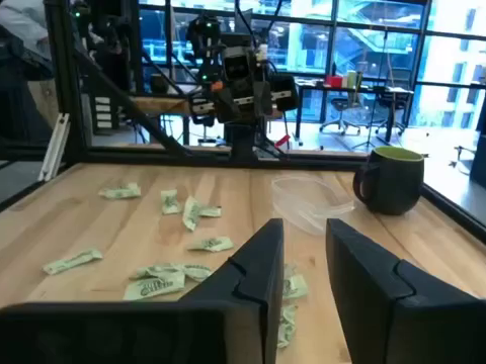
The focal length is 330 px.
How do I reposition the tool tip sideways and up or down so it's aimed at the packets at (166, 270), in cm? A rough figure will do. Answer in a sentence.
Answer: That's 14 centimeters to the left and 17 centimeters down.
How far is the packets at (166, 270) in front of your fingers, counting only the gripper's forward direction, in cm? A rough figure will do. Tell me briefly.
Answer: 21 centimeters or so.
